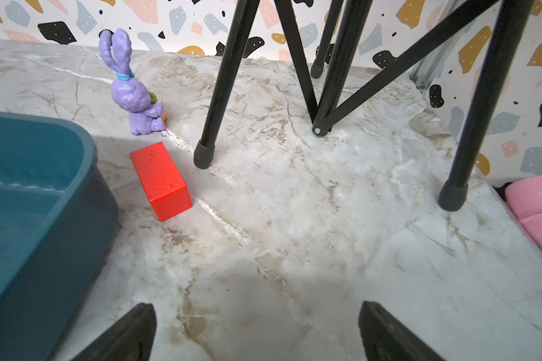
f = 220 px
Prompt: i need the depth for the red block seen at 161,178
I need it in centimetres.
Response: Approx. 17.0 centimetres.

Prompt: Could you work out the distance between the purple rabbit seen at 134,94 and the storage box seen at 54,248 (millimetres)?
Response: Approx. 150 millimetres.

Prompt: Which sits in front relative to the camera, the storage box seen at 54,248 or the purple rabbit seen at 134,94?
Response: The storage box.

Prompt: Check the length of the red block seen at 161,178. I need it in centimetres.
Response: Approx. 6.1 centimetres.

